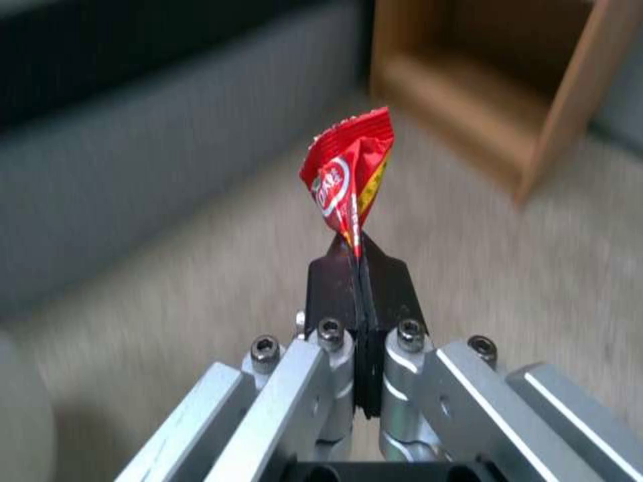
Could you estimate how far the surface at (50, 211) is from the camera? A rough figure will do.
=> 0.43 metres
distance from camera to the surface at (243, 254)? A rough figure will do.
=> 0.54 metres
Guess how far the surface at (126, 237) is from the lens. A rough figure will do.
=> 0.51 metres
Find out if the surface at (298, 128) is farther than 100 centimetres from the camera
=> no
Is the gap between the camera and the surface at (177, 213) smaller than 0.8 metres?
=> yes
